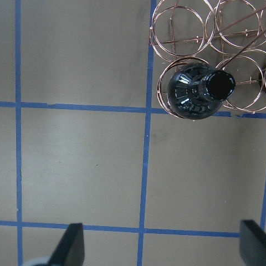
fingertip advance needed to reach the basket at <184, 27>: 32 centimeters
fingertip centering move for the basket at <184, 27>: Right by 6 centimeters and up by 22 centimeters
